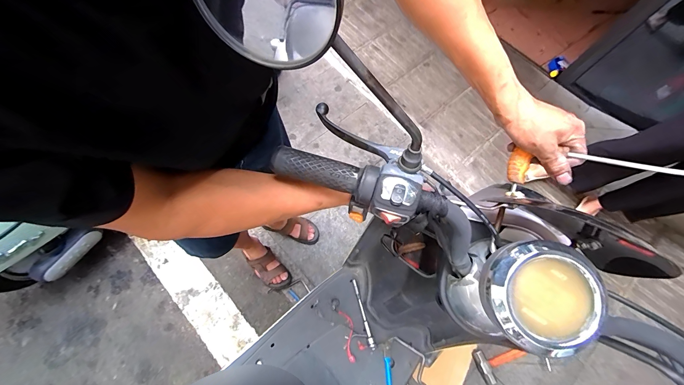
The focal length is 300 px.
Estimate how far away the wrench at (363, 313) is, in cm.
91.7
